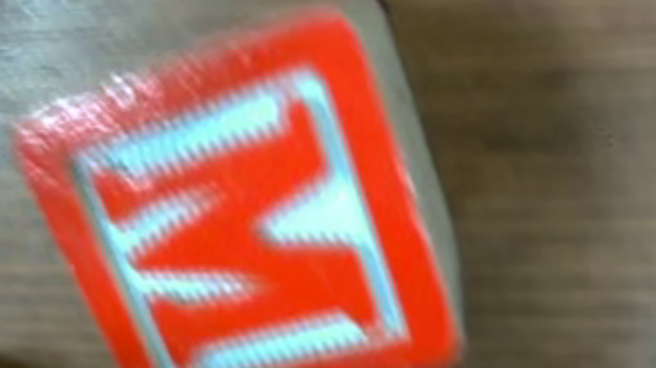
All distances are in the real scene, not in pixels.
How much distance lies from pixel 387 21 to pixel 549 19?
17mm

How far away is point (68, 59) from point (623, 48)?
62mm

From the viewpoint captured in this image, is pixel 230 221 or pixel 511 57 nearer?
pixel 230 221

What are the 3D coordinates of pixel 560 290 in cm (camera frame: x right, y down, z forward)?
(2.7, 1.3, 8.8)

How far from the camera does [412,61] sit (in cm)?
8.2

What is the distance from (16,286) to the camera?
0.097m

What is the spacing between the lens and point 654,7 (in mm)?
78

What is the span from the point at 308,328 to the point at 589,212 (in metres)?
0.040

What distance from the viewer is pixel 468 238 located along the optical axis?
8.7 cm

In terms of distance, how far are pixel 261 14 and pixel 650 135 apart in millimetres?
44

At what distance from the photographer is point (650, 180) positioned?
0.083 meters

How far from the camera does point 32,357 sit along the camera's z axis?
0.101m

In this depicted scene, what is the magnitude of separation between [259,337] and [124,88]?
2.4 cm

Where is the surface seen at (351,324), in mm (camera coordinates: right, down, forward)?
(2, 12, 61)

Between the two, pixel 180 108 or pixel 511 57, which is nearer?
pixel 180 108

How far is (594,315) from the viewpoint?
0.088m

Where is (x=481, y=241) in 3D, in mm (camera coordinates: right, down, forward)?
(18, 7, 87)

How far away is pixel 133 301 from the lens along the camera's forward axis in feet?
0.203

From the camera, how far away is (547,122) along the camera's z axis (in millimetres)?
82
